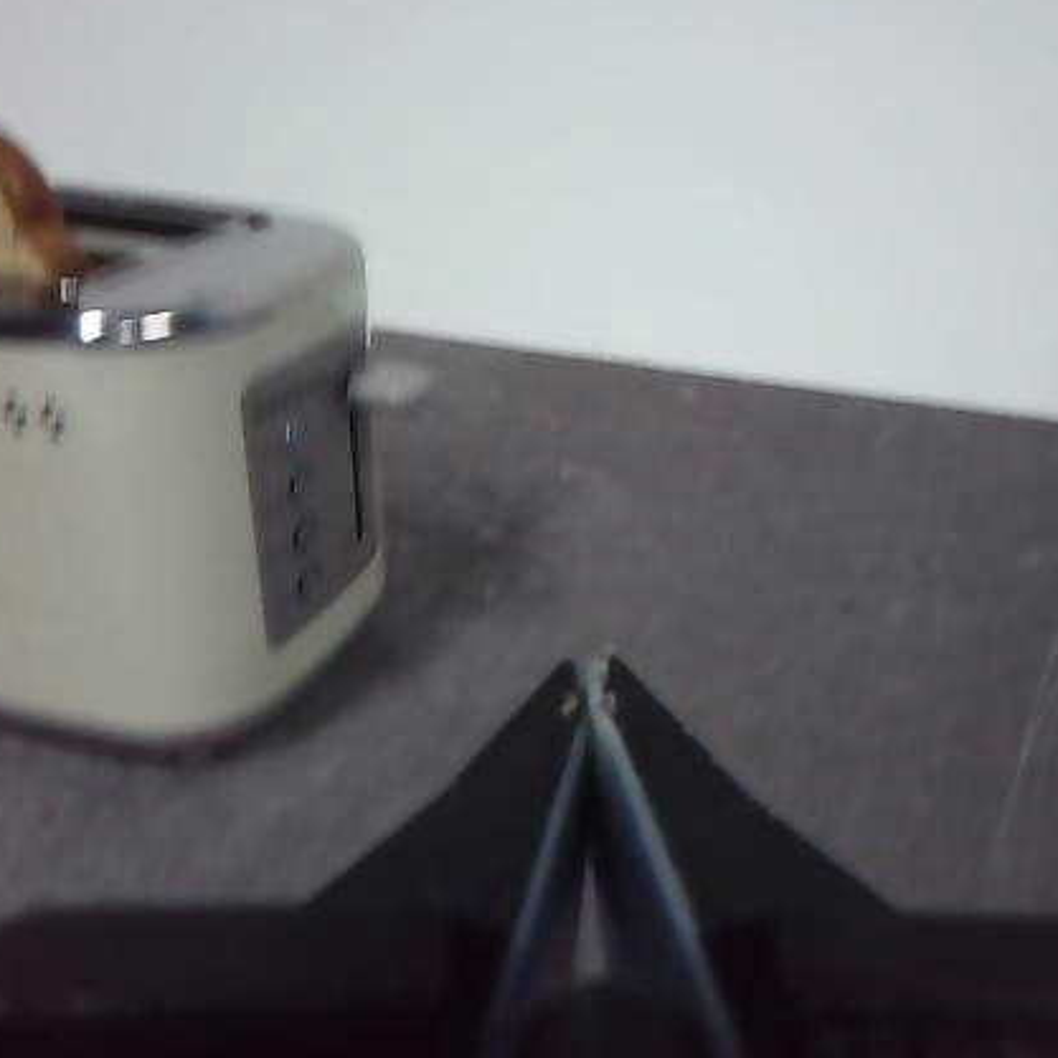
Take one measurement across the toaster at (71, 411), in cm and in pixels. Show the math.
Physical size ≈ 21.6 cm
Endpoints: (71, 191), (71, 726)
Apparent size = 726 - 191 = 535 px
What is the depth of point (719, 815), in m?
0.093
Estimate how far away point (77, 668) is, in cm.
40.3
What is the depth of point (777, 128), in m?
0.736
